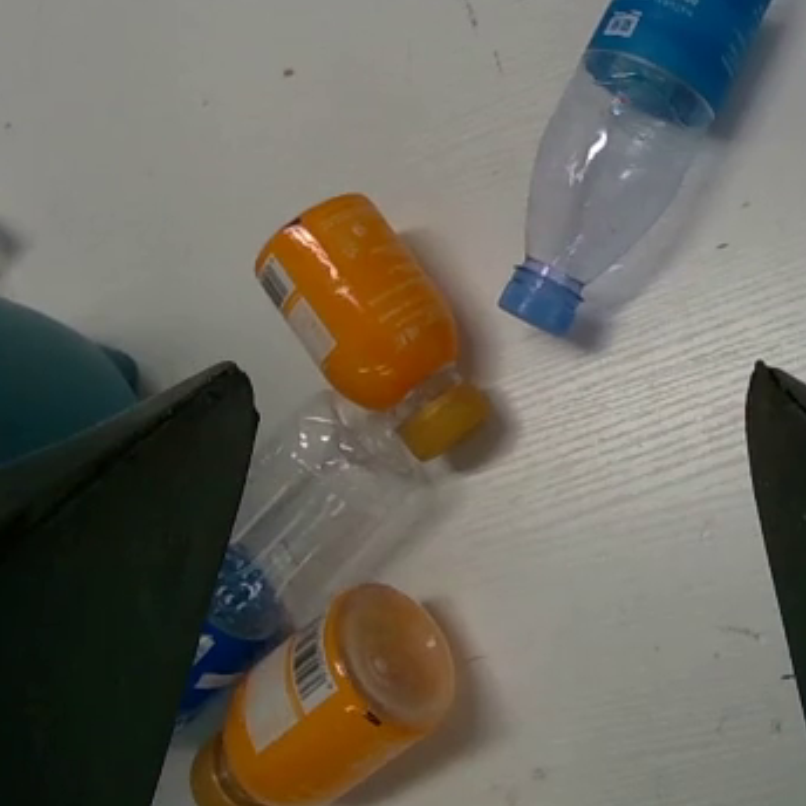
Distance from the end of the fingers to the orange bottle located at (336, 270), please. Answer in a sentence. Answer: The Euclidean distance from the gripper fingertips to the orange bottle located at (336, 270) is 25.4 cm.
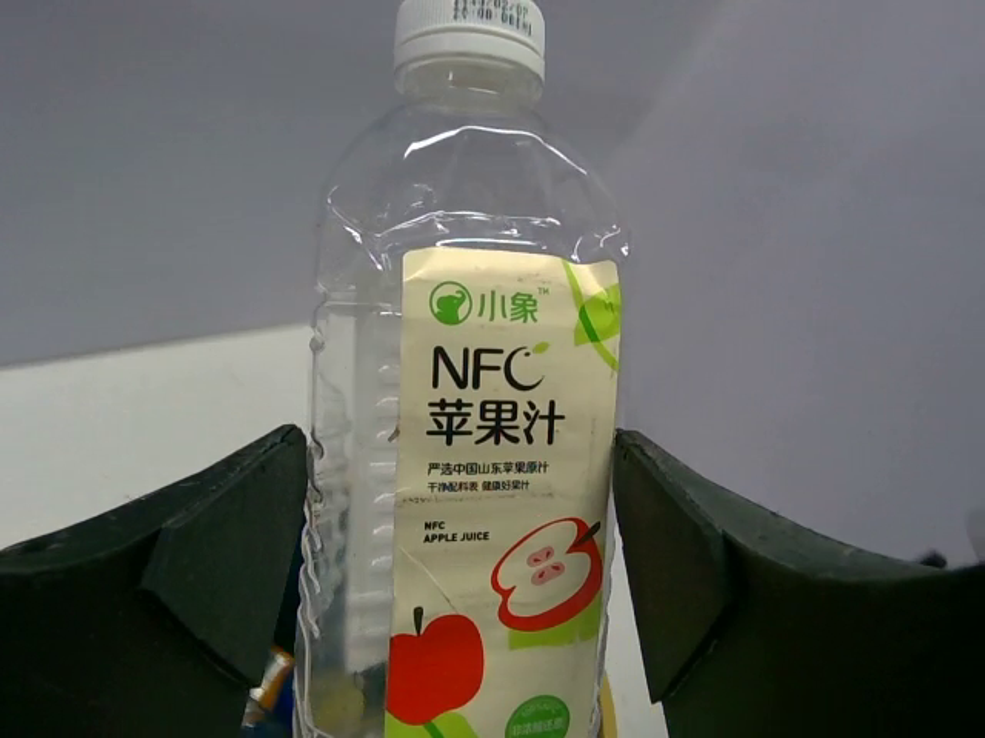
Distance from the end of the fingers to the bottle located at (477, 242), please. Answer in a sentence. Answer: The Euclidean distance from the gripper fingertips to the bottle located at (477, 242) is 5.0 cm.
